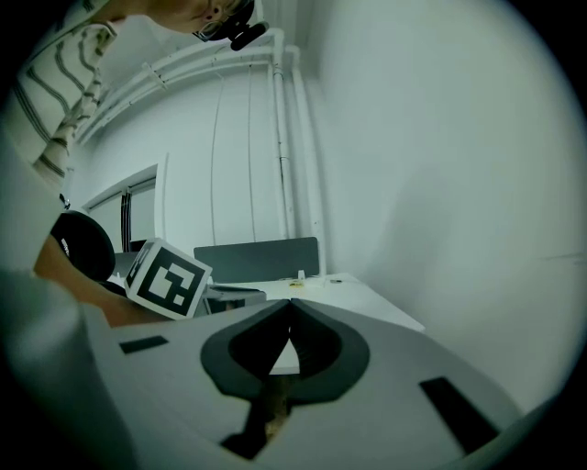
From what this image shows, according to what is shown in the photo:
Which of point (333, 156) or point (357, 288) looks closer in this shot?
point (357, 288)

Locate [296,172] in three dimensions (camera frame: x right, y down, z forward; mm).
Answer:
(42, -427, 936)

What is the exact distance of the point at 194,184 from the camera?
0.923 m

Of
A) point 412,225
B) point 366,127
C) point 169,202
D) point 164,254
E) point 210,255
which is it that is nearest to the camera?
point 164,254

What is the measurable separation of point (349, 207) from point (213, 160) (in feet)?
3.495

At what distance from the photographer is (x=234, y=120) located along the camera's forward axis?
919 mm

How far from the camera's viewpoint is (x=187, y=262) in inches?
4.80

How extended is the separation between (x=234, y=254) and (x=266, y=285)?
266 millimetres

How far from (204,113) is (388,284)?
1.844 metres

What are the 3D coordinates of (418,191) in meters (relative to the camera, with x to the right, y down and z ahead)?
(0.435, -0.140, 0.365)

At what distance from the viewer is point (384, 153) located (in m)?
0.493

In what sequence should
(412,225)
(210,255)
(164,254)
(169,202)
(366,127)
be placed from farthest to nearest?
(169,202)
(210,255)
(366,127)
(412,225)
(164,254)

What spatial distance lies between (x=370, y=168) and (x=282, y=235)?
613 millimetres

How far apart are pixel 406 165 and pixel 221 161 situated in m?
1.125

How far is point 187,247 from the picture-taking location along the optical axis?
0.932m

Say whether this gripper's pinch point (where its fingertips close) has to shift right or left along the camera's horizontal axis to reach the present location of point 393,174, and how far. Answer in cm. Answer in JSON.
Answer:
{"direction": "right", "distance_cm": 42.7}

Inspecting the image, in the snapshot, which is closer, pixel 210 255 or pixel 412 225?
pixel 412 225

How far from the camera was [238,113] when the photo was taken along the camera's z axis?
3.014 ft

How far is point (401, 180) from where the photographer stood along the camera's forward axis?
43.5 cm

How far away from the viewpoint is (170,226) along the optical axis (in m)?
0.923

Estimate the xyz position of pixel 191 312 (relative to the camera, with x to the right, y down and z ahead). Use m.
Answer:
(-0.098, 0.079, 0.109)

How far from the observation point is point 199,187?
3.032 feet

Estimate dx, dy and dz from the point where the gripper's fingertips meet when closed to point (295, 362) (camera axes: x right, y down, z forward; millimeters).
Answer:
(19, 256, 155)

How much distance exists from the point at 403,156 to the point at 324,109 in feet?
3.101

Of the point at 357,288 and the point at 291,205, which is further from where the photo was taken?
the point at 291,205

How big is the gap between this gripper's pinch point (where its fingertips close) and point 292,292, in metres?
0.609

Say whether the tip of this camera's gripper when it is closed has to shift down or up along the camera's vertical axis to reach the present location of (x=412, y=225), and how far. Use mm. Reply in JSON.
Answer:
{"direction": "up", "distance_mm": 80}
